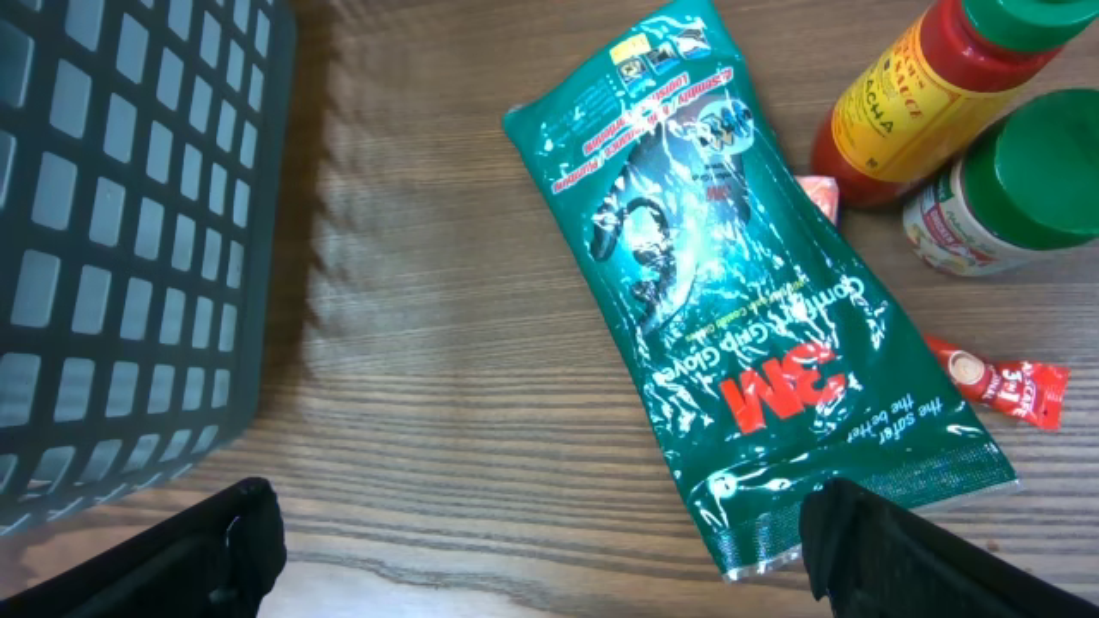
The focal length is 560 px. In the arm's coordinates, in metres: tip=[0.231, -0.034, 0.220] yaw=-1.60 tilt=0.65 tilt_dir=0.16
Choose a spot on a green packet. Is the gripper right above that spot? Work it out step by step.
Green packet: pixel (799, 395)
Spot straight below the gripper: (604, 439)
Gap right in the picture ≈ 0.097 m
Gap up in the picture ≈ 0.024 m
Picture right, in the arm's axes = (cos(yaw), sin(yaw)) = (cos(-1.60), sin(-1.60)) = (-0.029, -1.000)
Picture up, in the arm's axes = (-sin(yaw), cos(yaw)) = (1.000, -0.029)
Move = gap right × picture right + gap up × picture up = 0.097 × (-0.029, -1.000) + 0.024 × (1.000, -0.029) = (0.021, -0.098) m
Goal = tip + move = (0.231, -0.034) + (0.021, -0.098) = (0.252, -0.132) m
Distance to move = √(0.021² + (-0.098)²) = 0.100 m
Lined up (within 0.02 m)? 0.100 ≥ 0.02, so no
